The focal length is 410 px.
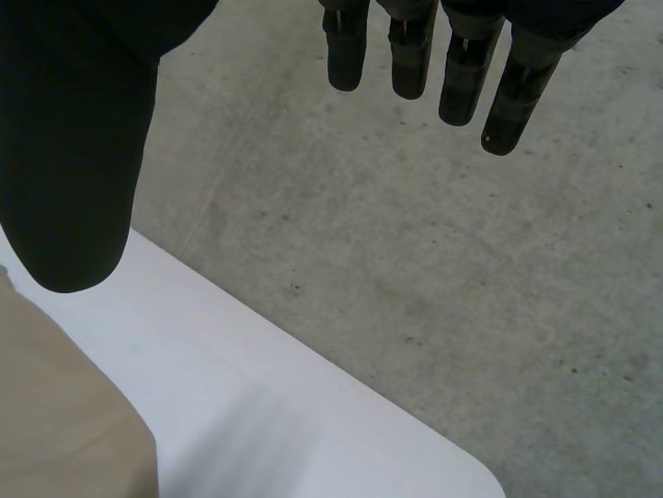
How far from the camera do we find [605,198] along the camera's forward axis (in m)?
0.582

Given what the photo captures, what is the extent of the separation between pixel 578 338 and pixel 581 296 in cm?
6.5

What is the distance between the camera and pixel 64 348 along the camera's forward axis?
0.376 metres

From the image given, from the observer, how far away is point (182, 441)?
382mm

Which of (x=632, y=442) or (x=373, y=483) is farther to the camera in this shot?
(x=632, y=442)

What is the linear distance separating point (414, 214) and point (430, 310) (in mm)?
155

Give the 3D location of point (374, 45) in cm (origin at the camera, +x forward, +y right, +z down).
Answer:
(61.2, 6.5, -30.7)

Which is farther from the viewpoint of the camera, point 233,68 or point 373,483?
point 233,68

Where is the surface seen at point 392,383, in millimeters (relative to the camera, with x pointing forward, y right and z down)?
(685, 101, 224)

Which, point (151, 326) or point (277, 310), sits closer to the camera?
point (151, 326)

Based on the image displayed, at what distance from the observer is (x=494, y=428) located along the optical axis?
66.3cm

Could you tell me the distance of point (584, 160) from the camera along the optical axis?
0.580 meters

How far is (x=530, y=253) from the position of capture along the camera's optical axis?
2.010 feet

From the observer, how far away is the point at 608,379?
0.617m

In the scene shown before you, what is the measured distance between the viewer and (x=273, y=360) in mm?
601

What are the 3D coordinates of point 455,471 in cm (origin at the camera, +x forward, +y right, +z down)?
(60.6, 18.4, 32.9)

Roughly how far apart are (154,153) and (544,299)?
68.0 cm

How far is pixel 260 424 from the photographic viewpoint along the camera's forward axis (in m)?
0.462

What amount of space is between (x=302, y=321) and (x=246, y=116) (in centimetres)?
35.3

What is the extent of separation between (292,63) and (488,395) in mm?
613

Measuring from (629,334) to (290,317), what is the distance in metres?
0.518
